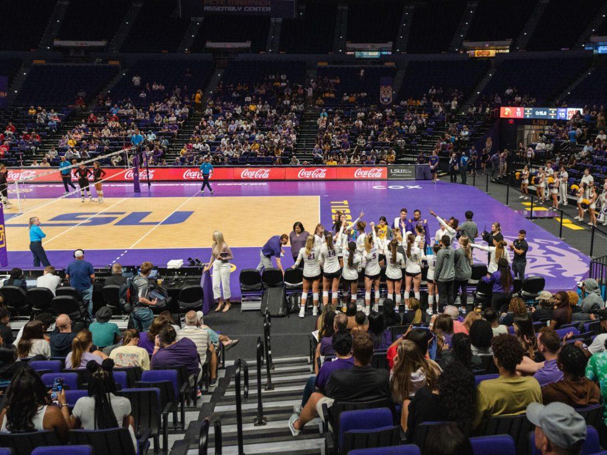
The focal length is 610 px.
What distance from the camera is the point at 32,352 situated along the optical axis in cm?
821

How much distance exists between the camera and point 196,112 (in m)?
45.1

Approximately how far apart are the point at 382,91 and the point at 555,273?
108 ft

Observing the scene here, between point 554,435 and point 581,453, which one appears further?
point 581,453

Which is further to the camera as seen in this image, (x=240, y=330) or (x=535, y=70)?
(x=535, y=70)

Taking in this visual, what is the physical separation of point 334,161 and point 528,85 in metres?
17.5

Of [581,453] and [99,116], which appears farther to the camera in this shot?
[99,116]

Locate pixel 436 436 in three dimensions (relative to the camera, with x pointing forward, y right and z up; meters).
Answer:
(3.88, 0.85, -1.33)

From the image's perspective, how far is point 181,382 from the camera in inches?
307

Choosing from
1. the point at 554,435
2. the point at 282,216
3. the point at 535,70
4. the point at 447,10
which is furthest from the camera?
the point at 447,10

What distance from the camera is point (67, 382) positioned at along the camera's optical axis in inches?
272

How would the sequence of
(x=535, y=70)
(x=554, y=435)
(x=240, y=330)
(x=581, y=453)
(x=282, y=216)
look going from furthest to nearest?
(x=535, y=70) → (x=282, y=216) → (x=240, y=330) → (x=581, y=453) → (x=554, y=435)

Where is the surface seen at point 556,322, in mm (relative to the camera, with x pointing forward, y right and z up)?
(9448, 3893, -1461)

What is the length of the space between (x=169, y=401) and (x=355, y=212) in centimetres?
1881

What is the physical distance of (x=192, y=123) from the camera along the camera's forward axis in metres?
43.6

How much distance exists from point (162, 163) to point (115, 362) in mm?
30913

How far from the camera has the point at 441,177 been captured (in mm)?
37725

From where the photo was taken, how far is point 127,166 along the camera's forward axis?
120 feet

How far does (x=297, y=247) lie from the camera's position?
14828 mm

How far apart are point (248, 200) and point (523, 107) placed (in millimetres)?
20660

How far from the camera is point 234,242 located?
795 inches

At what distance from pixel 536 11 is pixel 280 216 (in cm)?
3845

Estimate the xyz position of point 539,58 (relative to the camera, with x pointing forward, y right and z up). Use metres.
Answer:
(48.26, 18.59, 13.33)
